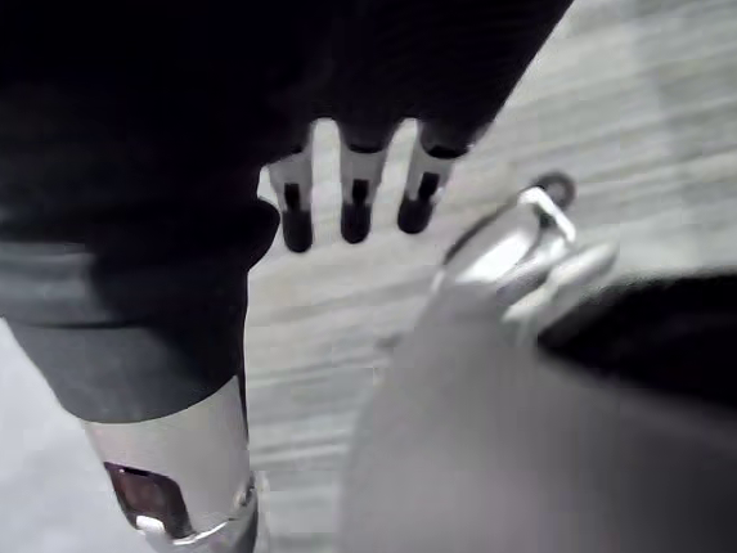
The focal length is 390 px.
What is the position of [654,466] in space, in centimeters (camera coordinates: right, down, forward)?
(7.2, 4.8, 9.5)

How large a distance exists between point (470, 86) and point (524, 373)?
99 mm

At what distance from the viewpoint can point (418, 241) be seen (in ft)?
1.962

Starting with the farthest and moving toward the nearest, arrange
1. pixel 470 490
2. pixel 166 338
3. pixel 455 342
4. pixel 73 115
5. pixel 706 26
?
1. pixel 706 26
2. pixel 455 342
3. pixel 470 490
4. pixel 166 338
5. pixel 73 115

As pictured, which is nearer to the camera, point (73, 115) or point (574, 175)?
point (73, 115)

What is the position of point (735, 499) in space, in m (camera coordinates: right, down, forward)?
(0.082, 0.050, 0.082)

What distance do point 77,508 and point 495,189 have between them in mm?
666

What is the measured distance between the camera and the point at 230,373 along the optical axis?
75 millimetres

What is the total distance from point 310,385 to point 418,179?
53.9cm

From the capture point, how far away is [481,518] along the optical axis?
10.8 centimetres

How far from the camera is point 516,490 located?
107mm

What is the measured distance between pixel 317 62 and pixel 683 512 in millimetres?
121

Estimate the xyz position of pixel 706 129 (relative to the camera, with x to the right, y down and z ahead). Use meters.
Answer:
(0.451, -0.196, 0.527)

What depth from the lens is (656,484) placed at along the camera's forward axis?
92mm

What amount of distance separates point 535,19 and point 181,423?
0.309ft

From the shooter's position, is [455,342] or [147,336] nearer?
[147,336]

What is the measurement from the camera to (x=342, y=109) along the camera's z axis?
0.252 ft

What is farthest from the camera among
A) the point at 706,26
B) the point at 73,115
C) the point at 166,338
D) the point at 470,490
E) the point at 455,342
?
the point at 706,26

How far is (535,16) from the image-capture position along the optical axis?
6.3 cm

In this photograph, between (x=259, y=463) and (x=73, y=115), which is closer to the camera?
(x=73, y=115)

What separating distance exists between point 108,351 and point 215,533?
71 millimetres

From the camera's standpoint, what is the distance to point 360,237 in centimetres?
17.3

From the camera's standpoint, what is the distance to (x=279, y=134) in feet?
0.193
